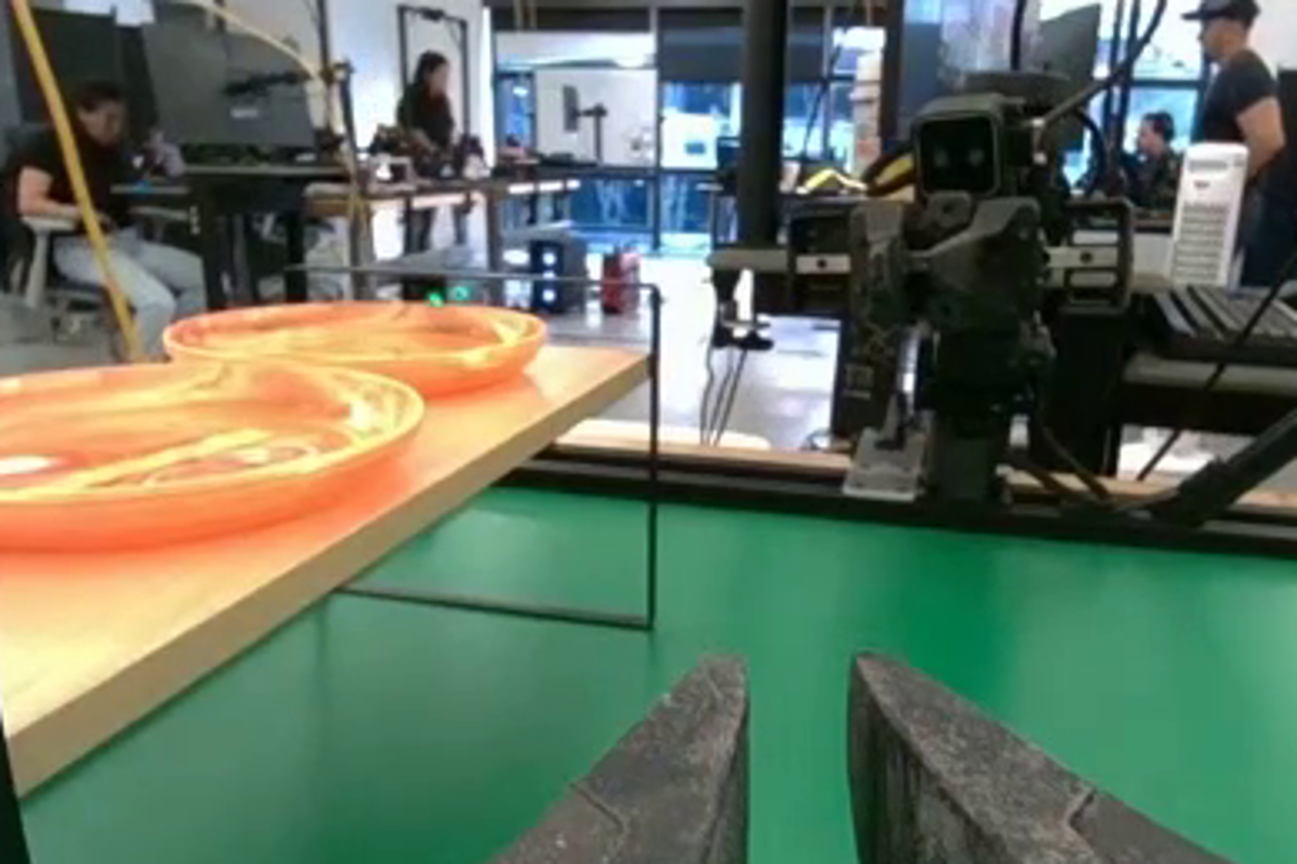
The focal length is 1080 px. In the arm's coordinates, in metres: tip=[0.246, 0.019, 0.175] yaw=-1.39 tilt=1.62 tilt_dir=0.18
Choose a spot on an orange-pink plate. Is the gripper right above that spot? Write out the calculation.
Orange-pink plate: at (205, 442)
Going straight down, the gripper lands: below the image
Offset right in the image ~ -0.178 m
Offset up in the image ~ 0.252 m
Image right, in the arm's axes = (cos(yaw), sin(yaw)) = (cos(-1.39), sin(-1.39)) = (0.180, -0.984)
Image up, in the arm's axes = (-sin(yaw), cos(yaw)) = (0.984, 0.180)
Move = offset right * image right + offset up * image up = -0.178 * (0.180, -0.984) + 0.252 * (0.984, 0.180) = (0.216, 0.221) m
Target = tip + move = (0.246, 0.019) + (0.216, 0.221) = (0.462, 0.240) m
Length of the move = sqrt(0.216**2 + 0.221**2) = 0.309 m
Lined up (within 0.02 m)? 0.309 >= 0.02, so no
